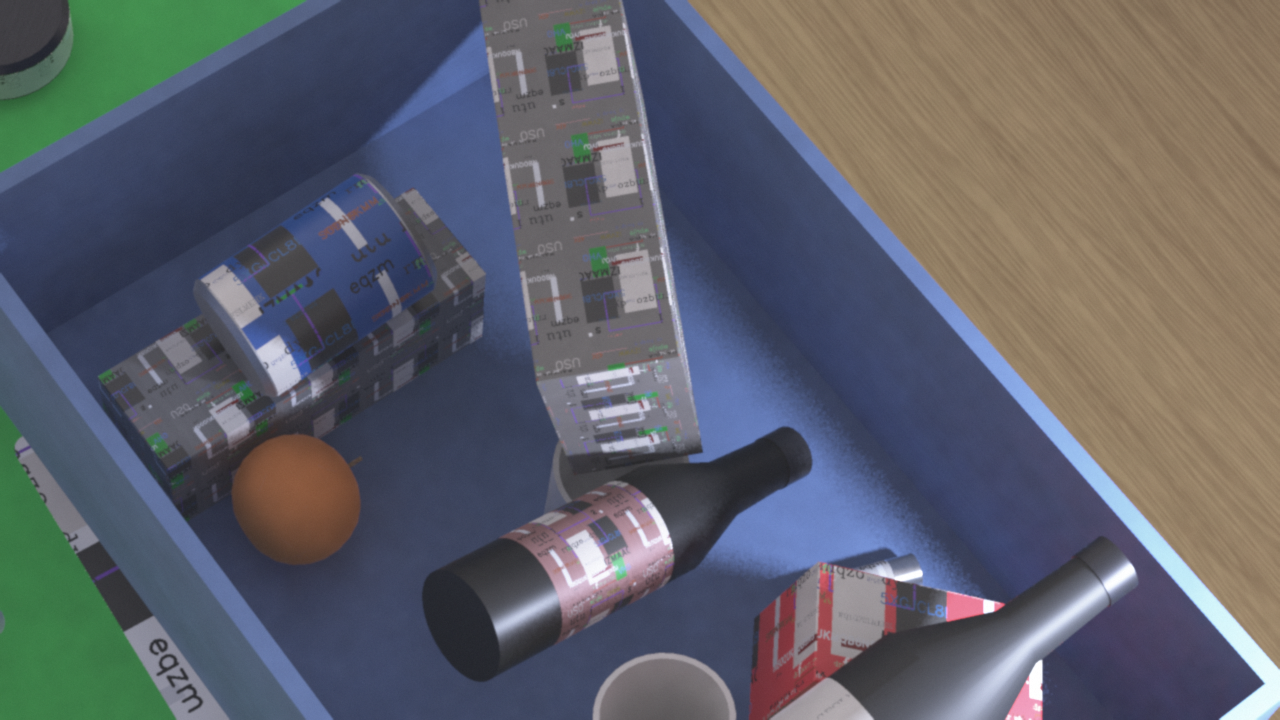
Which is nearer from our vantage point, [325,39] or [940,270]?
[325,39]

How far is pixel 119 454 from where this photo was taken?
1.365 meters

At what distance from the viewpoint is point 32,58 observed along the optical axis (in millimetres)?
1620

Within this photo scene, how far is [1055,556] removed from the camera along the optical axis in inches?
58.51

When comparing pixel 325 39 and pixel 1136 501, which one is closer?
pixel 325 39

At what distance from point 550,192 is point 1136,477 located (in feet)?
3.872

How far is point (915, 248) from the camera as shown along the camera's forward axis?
2.508 meters

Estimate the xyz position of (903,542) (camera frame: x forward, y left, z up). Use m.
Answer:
(1.569, -0.148, -0.102)

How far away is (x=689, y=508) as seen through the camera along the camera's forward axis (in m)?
1.423

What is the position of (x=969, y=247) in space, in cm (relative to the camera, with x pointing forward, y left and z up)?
(251.4, -29.6, 10.1)

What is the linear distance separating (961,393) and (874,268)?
80mm

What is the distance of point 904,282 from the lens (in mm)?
1460

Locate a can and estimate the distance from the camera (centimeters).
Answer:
(316, 284), 143.9 centimeters

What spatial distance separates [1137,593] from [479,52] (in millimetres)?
512

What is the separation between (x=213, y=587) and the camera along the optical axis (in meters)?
1.339

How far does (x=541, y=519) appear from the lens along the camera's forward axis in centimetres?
140.1

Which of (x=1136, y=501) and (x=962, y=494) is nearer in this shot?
(x=962, y=494)

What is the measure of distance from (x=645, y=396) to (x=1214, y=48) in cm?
140.7
